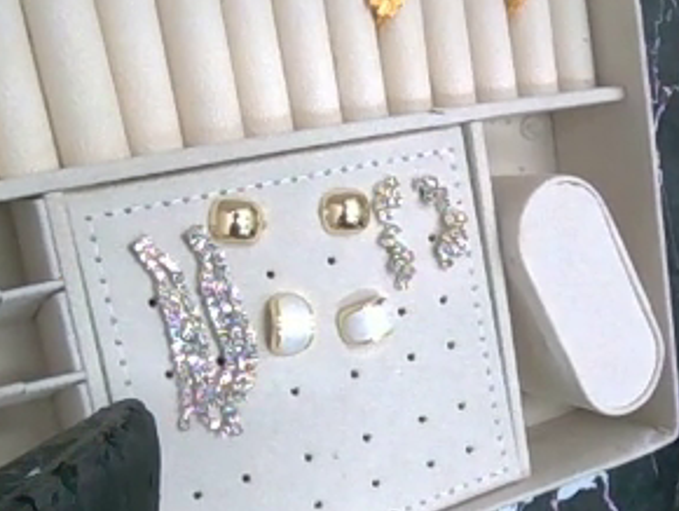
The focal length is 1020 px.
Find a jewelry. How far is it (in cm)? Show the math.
Pixel: (448, 242)
Endpoints: (434, 177), (456, 258)
Apparent size = √((456 - 434)² + (258 - 177)²) = 84 px
Real size ≈ 2.1 cm
Distance = focal length × real size / apparent size = 1020 × 2.1 / 84 = 25.5 cm
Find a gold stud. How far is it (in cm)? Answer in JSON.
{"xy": [235, 212], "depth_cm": 23.0}
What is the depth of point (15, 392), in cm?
20.8
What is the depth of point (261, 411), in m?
0.236
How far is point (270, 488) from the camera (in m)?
0.238
